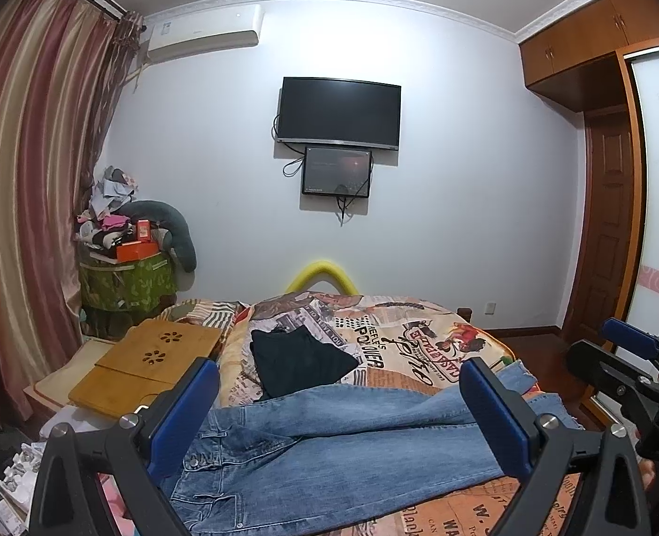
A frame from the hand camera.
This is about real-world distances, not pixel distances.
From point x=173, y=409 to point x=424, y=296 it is 198 cm.
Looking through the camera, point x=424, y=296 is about 192 cm away.
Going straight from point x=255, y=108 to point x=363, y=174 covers 82 cm.
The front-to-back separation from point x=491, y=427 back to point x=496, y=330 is 194 cm.
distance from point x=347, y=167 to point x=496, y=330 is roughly 170 cm
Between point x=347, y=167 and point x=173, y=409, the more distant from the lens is point x=347, y=167.
